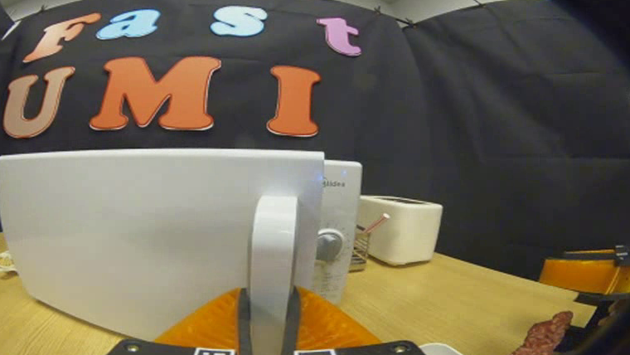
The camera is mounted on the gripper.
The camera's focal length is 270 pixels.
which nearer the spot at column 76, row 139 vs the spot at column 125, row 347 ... spot at column 125, row 347
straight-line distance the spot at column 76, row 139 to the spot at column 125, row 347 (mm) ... 821
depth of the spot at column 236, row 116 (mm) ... 704
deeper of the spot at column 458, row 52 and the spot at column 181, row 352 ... spot at column 458, row 52
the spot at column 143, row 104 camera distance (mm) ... 627
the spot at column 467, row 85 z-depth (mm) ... 684
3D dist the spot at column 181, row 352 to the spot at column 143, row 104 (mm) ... 787
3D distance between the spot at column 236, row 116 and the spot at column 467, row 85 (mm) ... 715
